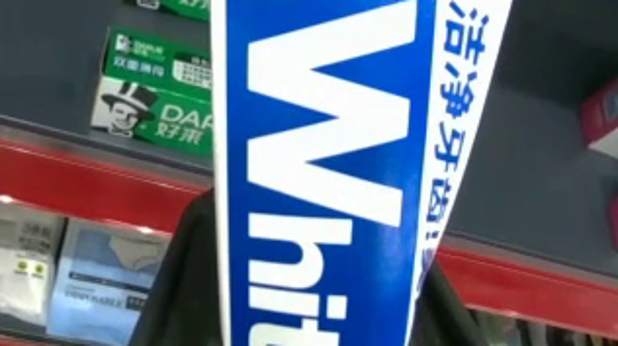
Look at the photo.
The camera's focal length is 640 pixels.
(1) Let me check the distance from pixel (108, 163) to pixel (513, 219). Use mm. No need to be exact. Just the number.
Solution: 271
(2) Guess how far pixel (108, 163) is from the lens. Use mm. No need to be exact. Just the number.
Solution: 333
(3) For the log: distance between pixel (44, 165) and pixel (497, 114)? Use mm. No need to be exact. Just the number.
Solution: 327
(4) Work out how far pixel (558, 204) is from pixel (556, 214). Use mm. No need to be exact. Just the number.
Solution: 10
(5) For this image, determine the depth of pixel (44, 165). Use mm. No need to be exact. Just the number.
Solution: 326
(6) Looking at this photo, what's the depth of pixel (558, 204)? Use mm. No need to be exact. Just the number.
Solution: 475
